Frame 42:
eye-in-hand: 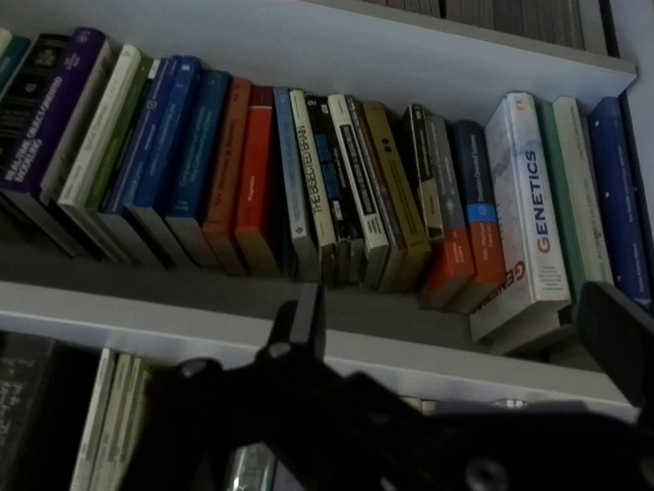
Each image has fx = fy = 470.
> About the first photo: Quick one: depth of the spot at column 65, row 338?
about 42.1 cm
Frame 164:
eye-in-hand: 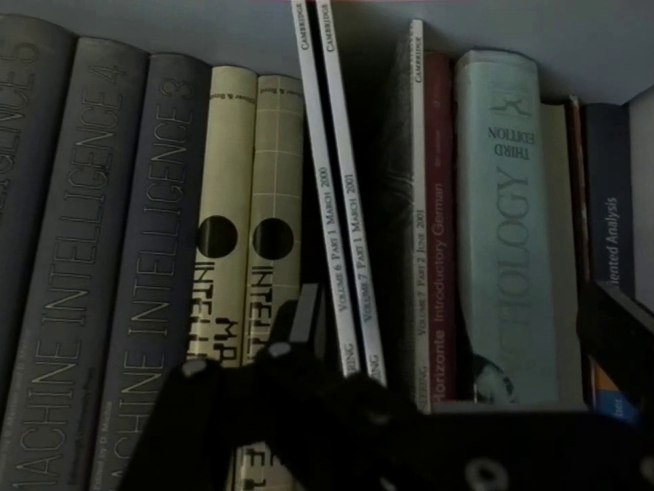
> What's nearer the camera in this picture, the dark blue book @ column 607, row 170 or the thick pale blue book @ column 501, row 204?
the thick pale blue book
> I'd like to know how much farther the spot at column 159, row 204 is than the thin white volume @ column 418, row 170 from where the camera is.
about 5.8 cm
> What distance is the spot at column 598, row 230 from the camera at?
about 24.4 cm
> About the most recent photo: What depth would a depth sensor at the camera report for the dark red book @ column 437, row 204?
about 22.1 cm
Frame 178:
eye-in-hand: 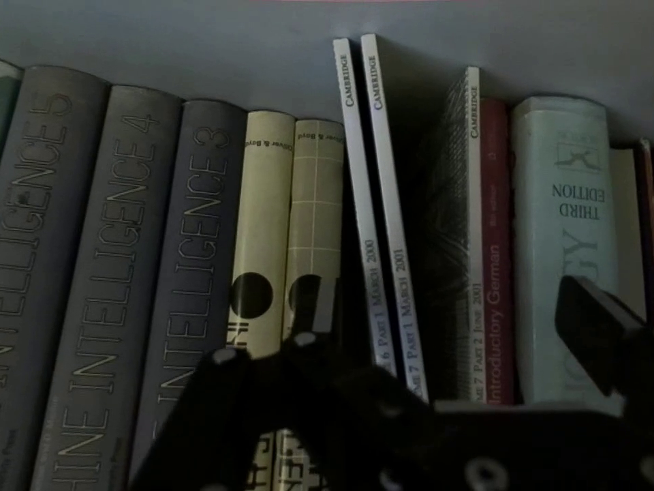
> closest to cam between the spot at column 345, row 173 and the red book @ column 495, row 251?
the red book @ column 495, row 251
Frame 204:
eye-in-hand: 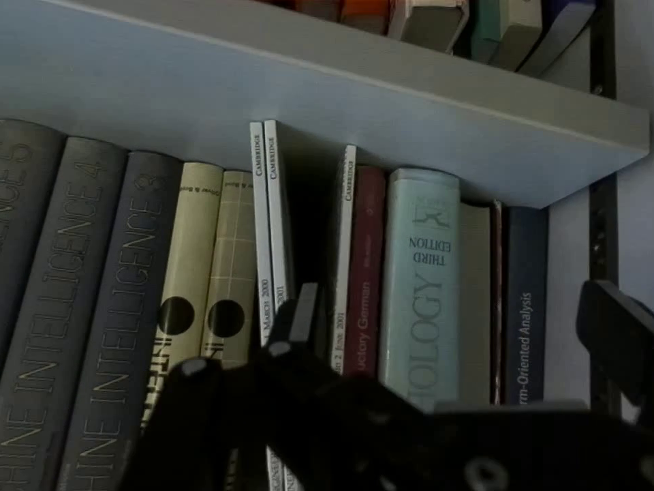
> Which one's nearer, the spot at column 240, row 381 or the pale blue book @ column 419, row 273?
the spot at column 240, row 381
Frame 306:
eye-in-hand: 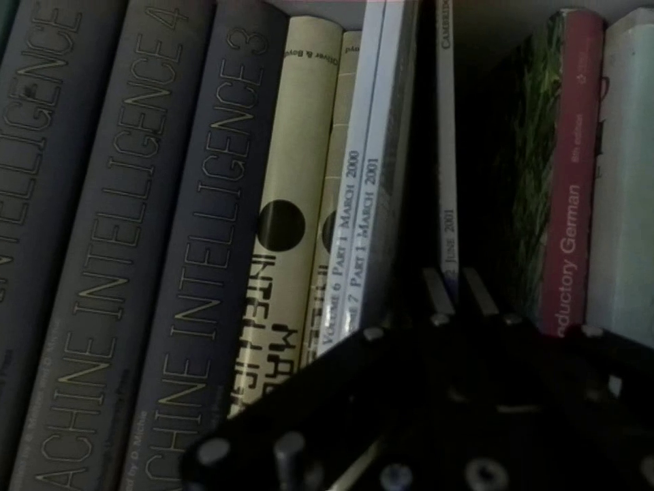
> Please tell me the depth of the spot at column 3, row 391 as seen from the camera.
about 19.4 cm
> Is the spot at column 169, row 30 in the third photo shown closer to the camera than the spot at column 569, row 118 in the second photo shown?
yes
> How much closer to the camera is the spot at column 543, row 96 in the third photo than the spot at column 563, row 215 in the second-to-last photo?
8.2 cm
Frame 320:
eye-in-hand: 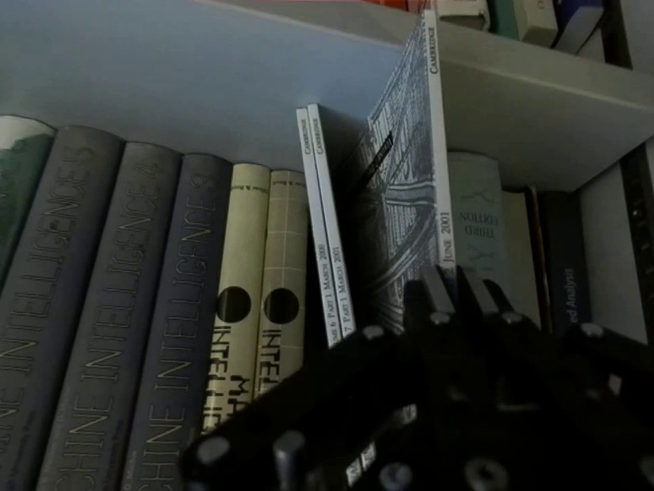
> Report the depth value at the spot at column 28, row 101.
about 29.9 cm
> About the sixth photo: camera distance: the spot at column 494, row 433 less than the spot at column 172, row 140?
yes
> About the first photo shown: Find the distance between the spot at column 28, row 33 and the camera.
about 62.9 cm
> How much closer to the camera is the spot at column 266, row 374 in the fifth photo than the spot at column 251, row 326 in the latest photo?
9.4 cm
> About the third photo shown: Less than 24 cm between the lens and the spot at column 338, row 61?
yes
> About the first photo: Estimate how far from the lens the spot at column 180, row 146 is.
about 58.4 cm
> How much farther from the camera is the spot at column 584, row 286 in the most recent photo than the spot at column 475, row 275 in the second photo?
8.7 cm
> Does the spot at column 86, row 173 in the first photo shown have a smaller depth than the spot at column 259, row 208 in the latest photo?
no
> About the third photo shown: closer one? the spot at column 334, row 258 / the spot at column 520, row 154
the spot at column 520, row 154
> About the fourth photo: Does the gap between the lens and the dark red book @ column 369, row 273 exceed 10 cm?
yes
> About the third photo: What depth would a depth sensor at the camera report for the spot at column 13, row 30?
about 22.1 cm
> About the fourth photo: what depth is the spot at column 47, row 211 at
about 29.7 cm
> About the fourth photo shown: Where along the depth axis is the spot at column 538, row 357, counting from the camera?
about 27.9 cm
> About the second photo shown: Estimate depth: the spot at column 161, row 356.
about 24.4 cm
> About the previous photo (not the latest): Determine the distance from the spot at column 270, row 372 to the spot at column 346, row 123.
about 11.8 cm
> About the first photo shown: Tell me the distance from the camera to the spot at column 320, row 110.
about 63.5 cm
